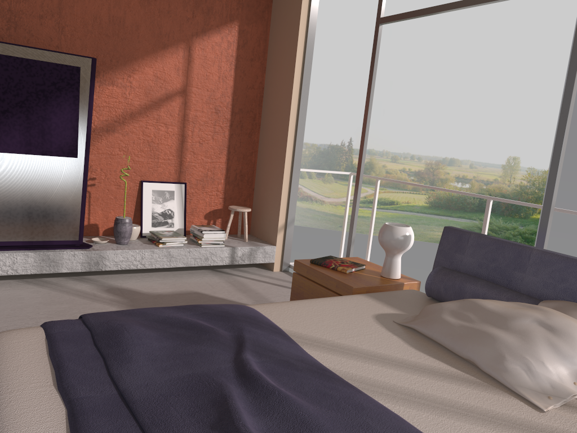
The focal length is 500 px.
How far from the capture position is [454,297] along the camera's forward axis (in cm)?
260

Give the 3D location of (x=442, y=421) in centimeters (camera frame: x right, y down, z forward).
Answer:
(47, 62, 151)

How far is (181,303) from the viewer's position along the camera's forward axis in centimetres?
396

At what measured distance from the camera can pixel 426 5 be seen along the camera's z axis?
20427mm

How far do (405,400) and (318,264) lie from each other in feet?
5.60

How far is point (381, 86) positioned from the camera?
21077mm

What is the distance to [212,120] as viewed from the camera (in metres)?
5.14

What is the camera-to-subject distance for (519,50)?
66.4 ft

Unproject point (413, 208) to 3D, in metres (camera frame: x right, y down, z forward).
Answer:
(5.40, -0.33, 21.60)

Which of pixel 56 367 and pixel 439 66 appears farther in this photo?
pixel 439 66

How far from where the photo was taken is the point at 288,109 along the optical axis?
499 centimetres

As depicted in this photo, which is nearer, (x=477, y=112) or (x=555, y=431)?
(x=555, y=431)

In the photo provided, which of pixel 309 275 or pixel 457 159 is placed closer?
pixel 309 275

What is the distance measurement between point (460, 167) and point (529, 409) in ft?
67.9

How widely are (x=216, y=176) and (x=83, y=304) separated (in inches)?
80.9

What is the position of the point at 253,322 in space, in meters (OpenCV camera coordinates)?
(-0.15, 0.44, 2.07)

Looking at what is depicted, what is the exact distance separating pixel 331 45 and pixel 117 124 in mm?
17956

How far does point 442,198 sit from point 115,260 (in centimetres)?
1894

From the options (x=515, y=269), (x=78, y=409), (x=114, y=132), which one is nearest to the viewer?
(x=78, y=409)

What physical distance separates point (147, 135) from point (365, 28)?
18094 mm

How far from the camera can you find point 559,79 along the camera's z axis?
20169 millimetres

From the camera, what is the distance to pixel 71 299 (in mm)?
3771

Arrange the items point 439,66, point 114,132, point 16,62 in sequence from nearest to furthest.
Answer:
point 16,62, point 114,132, point 439,66
